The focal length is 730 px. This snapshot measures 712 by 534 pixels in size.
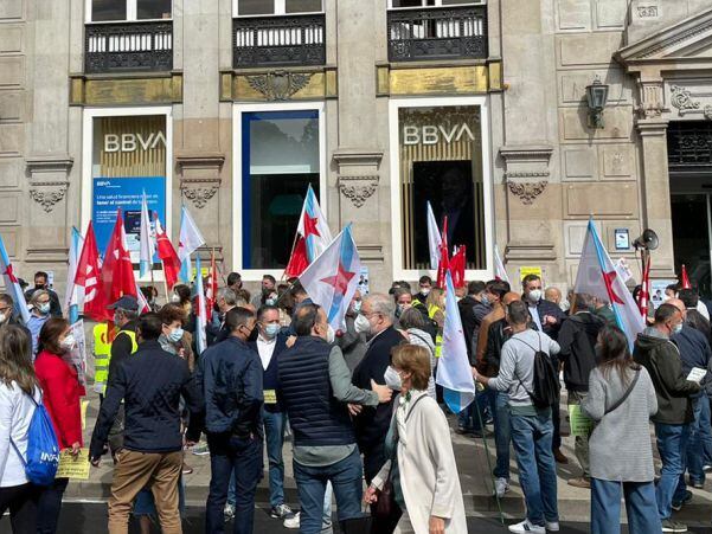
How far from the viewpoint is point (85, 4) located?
15569 mm

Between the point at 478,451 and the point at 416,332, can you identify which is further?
the point at 478,451

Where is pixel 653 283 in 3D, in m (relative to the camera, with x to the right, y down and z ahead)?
(5.55, 0.31, 14.71)

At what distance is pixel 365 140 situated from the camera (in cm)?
1523

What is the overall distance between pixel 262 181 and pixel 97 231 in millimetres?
3716

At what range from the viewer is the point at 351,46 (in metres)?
15.3

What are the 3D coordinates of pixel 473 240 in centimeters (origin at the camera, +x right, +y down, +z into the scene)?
(236, -54, 1551)

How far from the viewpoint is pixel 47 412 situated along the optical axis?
529 centimetres

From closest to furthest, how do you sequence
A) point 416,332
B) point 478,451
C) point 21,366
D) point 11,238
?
point 21,366, point 416,332, point 478,451, point 11,238

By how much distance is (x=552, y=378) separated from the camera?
285 inches

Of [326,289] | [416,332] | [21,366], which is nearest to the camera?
[21,366]

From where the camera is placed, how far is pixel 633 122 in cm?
1539

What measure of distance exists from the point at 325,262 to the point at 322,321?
161cm

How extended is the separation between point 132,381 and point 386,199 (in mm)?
10098

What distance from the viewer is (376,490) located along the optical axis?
5235 mm

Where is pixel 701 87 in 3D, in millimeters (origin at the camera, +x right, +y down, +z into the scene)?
(6704, -3533, 15405)

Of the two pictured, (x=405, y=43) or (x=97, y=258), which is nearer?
(x=97, y=258)

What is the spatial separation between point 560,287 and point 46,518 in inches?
456

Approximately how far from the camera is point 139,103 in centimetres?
1546

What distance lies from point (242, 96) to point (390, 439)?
1160 centimetres

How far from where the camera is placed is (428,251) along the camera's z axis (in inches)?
608

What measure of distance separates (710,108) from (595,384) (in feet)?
37.3

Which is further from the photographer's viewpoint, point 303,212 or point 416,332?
point 303,212
